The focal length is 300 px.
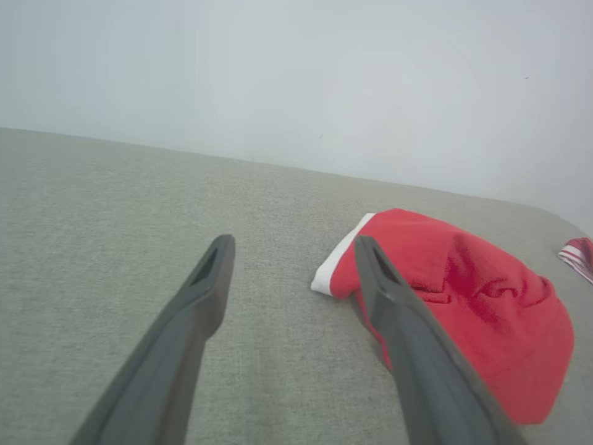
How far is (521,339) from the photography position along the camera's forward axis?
0.187 meters

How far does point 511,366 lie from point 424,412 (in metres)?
0.162

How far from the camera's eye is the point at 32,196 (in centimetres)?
23.8

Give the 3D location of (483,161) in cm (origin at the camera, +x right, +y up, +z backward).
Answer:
(43.5, 14.1, -71.4)

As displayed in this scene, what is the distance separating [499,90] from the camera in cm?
62.4

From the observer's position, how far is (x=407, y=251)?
0.220 meters

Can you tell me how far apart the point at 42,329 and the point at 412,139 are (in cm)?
66.6

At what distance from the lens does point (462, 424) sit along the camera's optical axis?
0.175 feet

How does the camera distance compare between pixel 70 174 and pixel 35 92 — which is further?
pixel 35 92

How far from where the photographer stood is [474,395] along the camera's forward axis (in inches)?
2.25

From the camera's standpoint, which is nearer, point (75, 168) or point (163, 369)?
point (163, 369)

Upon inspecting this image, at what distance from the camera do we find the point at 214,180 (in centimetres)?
33.4

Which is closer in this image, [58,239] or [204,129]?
[58,239]

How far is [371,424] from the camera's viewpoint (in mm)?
172

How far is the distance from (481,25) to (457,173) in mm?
298

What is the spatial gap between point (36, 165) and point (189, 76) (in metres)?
0.296

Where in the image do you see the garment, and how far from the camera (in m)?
(462, 296), 0.212 m

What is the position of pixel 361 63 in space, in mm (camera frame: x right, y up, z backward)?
(113, 280, -543)
